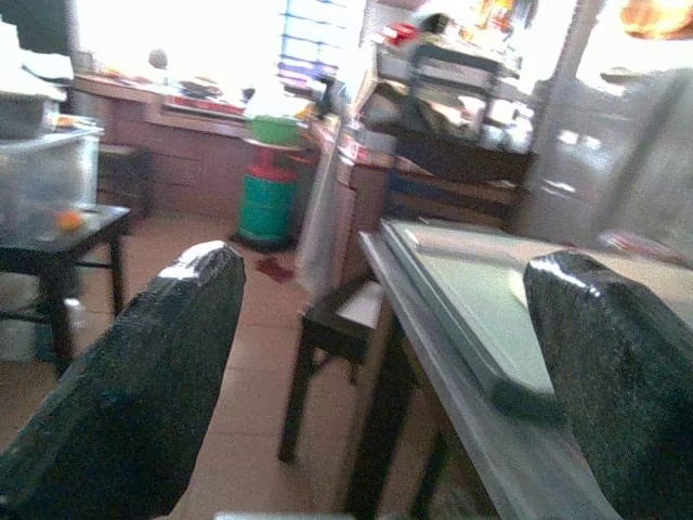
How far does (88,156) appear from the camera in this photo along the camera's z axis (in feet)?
4.00

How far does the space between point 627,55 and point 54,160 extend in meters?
1.39

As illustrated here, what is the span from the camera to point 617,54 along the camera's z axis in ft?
3.52

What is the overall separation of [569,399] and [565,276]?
0.076 ft

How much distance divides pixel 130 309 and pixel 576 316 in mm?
76

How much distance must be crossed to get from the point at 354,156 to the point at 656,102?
29.16 inches

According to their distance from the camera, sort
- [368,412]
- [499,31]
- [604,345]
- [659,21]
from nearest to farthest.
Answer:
1. [604,345]
2. [368,412]
3. [659,21]
4. [499,31]

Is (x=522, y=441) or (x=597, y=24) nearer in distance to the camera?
(x=522, y=441)

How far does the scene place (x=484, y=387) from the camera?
306 mm

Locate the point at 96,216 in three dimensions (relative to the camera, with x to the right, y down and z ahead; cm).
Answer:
(-70.1, -10.6, 123.1)

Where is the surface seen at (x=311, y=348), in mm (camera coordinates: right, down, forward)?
(-77, 204, 957)

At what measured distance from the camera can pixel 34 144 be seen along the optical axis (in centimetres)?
97.6

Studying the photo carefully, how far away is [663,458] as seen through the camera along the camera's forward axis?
6.0cm

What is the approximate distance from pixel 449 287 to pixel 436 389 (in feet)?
0.38

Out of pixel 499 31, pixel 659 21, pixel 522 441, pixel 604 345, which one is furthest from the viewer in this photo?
pixel 499 31

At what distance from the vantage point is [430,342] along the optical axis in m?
0.36

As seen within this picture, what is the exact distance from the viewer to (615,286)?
2.93 inches

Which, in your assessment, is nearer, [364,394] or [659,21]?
[364,394]

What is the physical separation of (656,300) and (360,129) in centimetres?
129.5

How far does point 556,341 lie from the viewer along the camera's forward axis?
8.7cm

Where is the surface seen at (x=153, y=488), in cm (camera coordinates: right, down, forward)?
(-2.9, 3.5, 6.6)

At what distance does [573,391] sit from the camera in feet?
0.27

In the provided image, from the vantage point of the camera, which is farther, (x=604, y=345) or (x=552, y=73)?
(x=552, y=73)
